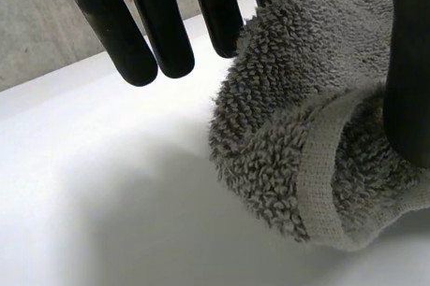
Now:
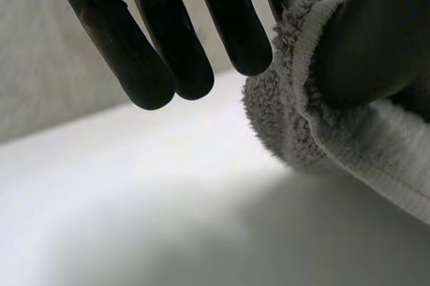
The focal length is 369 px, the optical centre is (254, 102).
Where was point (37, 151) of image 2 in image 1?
[33, 93]
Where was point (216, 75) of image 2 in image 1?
hidden
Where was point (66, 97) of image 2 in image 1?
[56, 42]
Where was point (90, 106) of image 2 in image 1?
[81, 49]
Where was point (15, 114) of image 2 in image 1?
[5, 61]
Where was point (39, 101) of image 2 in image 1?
[28, 47]
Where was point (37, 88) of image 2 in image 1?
[24, 33]
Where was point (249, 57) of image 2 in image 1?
moved
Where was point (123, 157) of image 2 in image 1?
[122, 84]
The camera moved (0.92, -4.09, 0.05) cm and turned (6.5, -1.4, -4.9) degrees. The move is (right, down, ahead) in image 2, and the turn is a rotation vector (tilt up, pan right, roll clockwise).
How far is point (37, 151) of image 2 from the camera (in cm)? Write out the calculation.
Match in image 1: (33, 93)
Lens distortion: small
Without the rotation = (33, 93) rotated by (-6.5, 1.4, 4.9) degrees = (45, 116)
Parallax in y = 116 - 151 = -35 px
Pixels from centre = 116 - 102 = 14 px
Depth = (focal length · move down - pixels from centre · move ahead) / parallax = (369 · (-4.09) - 14 · 0.05) / (-35) = (-1509.21 - 0.7) / (-35) = -1509.91 / (-35) = 43.1 cm
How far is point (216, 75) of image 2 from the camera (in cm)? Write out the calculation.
Match in image 1: hidden, so can't triangulate
Estimated depth ≈ 63.7 cm
